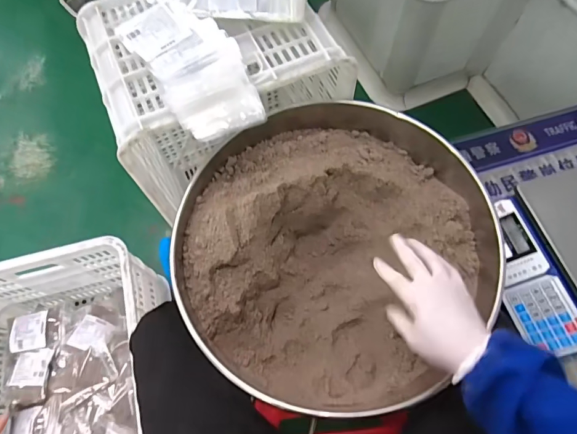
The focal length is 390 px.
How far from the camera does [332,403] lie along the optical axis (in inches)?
26.11

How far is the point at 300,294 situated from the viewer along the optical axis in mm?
749

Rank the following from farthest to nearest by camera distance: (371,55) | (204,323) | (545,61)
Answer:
1. (371,55)
2. (545,61)
3. (204,323)

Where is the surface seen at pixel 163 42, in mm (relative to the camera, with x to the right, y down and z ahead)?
(-205, -285, 638)

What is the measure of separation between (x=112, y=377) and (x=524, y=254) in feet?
2.98

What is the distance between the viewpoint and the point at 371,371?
2.378 ft

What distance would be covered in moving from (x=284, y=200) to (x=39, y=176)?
3.425ft

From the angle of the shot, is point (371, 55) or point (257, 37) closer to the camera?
point (257, 37)

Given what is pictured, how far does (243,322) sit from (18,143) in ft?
3.71

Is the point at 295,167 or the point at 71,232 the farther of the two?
the point at 71,232

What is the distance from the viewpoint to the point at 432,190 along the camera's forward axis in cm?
72.9

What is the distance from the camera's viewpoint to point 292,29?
70.0 centimetres

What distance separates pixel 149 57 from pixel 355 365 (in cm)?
64.5

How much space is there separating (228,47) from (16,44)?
179.9 cm

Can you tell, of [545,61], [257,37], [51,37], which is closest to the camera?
[257,37]

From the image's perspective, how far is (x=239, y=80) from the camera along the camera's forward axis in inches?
23.46

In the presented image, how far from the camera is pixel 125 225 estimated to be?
118.4 centimetres

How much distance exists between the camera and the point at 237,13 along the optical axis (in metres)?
0.65

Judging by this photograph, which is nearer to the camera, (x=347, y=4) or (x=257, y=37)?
(x=257, y=37)

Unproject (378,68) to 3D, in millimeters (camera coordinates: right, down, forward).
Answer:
(312, -513, 1350)

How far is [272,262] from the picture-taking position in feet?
2.23

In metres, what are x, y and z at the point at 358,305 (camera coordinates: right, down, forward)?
(0.134, 0.170, 0.757)

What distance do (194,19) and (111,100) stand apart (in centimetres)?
19.6
